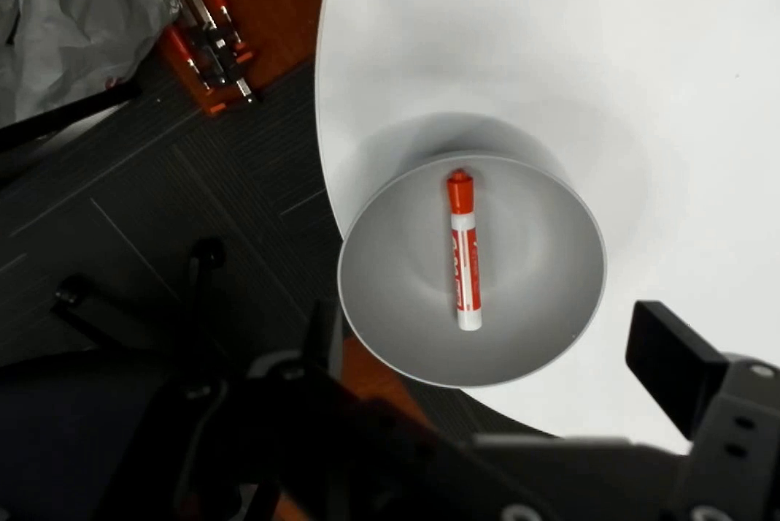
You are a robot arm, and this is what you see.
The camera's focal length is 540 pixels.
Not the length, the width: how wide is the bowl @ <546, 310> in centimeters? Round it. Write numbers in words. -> seventeen centimetres
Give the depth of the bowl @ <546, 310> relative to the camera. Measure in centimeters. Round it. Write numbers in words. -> forty centimetres
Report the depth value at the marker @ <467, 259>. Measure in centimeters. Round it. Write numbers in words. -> thirty-nine centimetres
